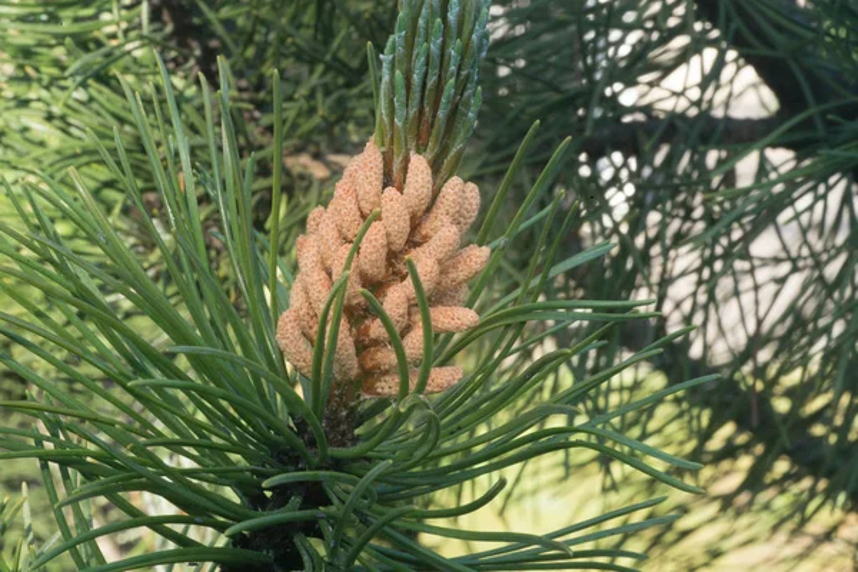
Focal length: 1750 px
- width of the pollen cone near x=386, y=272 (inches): 1.6
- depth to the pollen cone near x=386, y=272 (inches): 14.7
